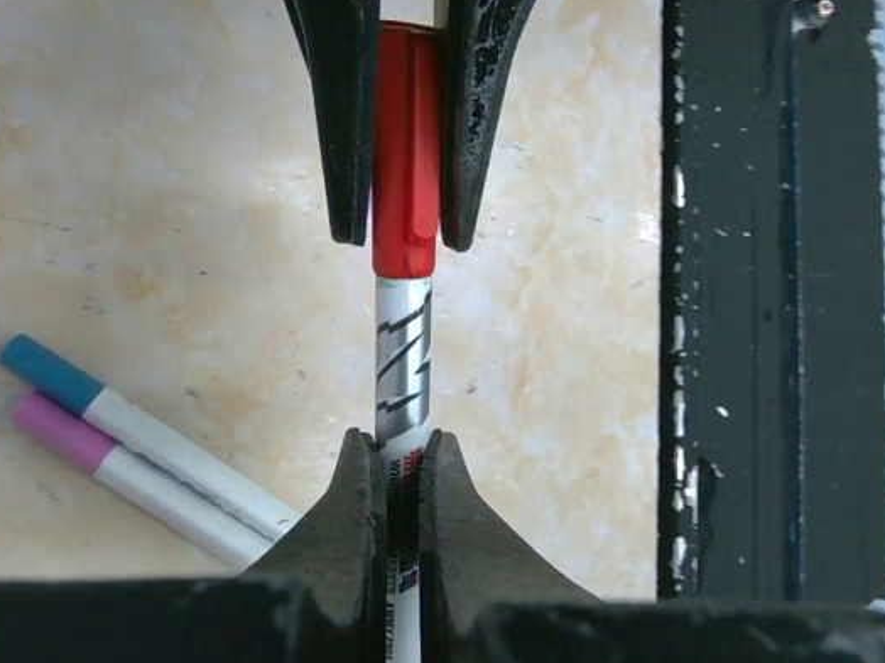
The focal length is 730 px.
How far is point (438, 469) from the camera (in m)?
0.118
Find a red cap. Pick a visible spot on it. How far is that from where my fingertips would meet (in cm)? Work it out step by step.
Where the fingertips would meet: at (409, 453), depth ≈ 14.9 cm
Red cap: at (409, 88), depth ≈ 11.1 cm
Forward = object depth − fingertip depth = 11.1 − 14.9 = -3.8 cm
Right of the fingertips ≈ 0.0 cm
Down from the fingertips ≈ -6.0 cm
Total distance = √(forward² + right² + down²) = √((-3.8)² + 0.0² + (-6.0)²) = 7.1 cm
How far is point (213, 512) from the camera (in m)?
0.238
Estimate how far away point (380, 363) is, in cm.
12.8
